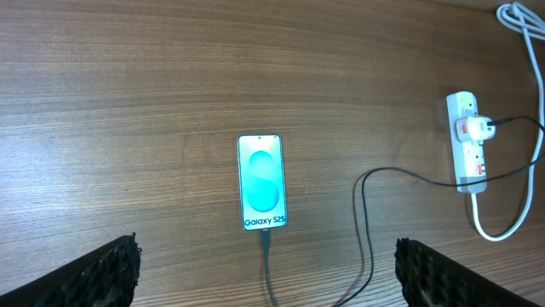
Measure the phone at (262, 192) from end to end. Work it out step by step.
Physical span ≈ 14.4 cm
Edges: (259, 135), (265, 228)
Apparent span = √((265 - 259)² + (228 - 135)²) = 93 px
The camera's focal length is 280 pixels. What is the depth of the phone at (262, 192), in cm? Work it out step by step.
Distance from the camera = focal length × physical span / apparent span = 280 × 14.4 / 93 = 43.4 cm
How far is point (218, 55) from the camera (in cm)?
44.2
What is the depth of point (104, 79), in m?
0.388
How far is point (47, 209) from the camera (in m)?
0.349
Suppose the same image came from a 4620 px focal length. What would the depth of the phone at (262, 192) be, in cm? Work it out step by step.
Distance from the camera = focal length × physical span / apparent span = 4620 × 14.4 / 93 = 715.4 cm
